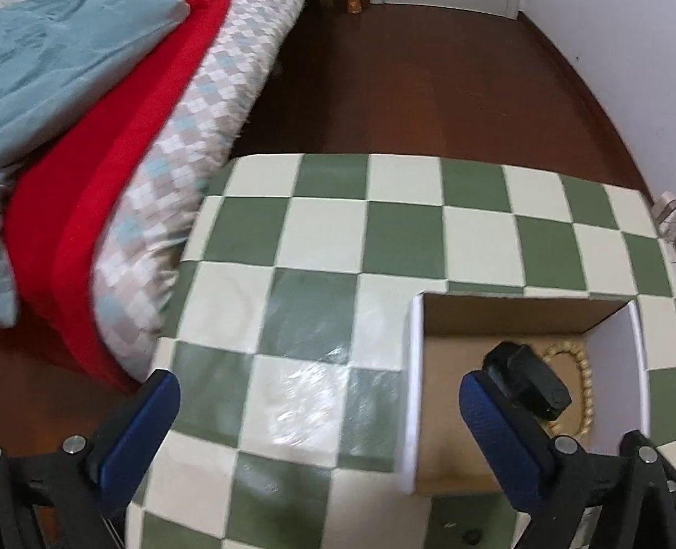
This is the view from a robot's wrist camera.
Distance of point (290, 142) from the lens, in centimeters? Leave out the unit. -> 100.0
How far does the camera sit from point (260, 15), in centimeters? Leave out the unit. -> 58.7
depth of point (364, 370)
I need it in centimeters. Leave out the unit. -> 25.3
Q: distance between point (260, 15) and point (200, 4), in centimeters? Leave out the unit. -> 17.1
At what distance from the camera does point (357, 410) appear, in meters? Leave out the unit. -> 0.240
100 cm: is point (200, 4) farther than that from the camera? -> no
